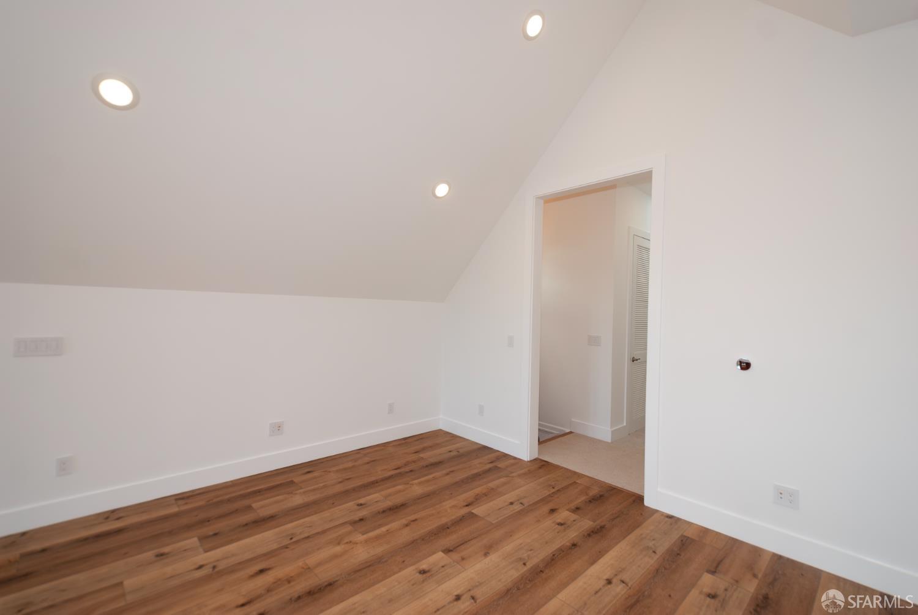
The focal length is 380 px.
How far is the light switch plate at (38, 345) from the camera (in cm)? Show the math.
Endpoints: (13, 347), (64, 346)
Physical size ≈ 31.1 cm
Size in the image = √((64 − 13)² + (347 − 346)²) = 51 px
Distance = focal length × physical size / size in the image = 380 × 31.1 / 51 = 231.7 cm
